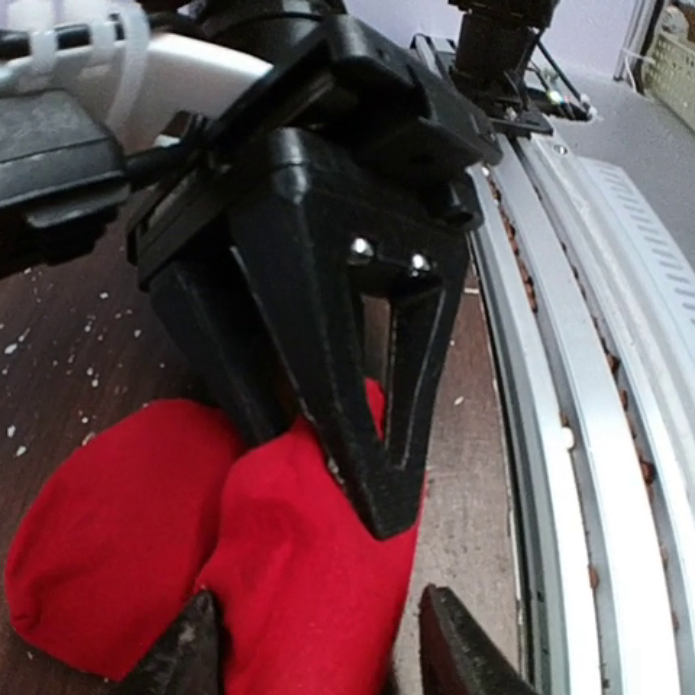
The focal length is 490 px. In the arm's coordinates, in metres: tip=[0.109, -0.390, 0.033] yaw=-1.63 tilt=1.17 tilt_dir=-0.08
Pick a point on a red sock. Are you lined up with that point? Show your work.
Red sock: at (275, 579)
Spot straight below the gripper: (323, 609)
Error right in the image: about -0.010 m
Error up in the image: about 0.002 m
Image right, in the arm's axes = (cos(yaw), sin(yaw)) = (cos(-1.63), sin(-1.63)) = (-0.059, -0.998)
Image up, in the arm's axes = (-sin(yaw), cos(yaw)) = (0.998, -0.059)
Move = error right * image right + error up * image up = -0.010 * (-0.059, -0.998) + 0.002 * (0.998, -0.059) = (0.003, 0.010) m
New position = tip + move = (0.109, -0.390) + (0.003, 0.010) = (0.112, -0.380) m
Distance to move = sqrt(0.003^2 + 0.010^2) = 0.010 m
Lined up (within 0.02 m)? 0.010 < 0.02, so yes
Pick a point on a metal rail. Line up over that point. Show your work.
Metal rail: at (624, 361)
Spot straight below the gripper: (323, 609)
Error right in the image: about 0.123 m
Error up in the image: about 0.092 m
Image right, in the arm's axes = (cos(yaw), sin(yaw)) = (cos(-1.63), sin(-1.63)) = (-0.059, -0.998)
Image up, in the arm's axes = (-sin(yaw), cos(yaw)) = (0.998, -0.059)
Move = error right * image right + error up * image up = 0.123 * (-0.059, -0.998) + 0.092 * (0.998, -0.059) = (0.085, -0.128) m
New position = tip + move = (0.109, -0.390) + (0.085, -0.128) = (0.194, -0.518) m
Distance to move = sqrt(0.085^2 + (-0.128)^2) = 0.154 m
Lined up before the move (within 0.02 m)? 0.154 >= 0.02, so no
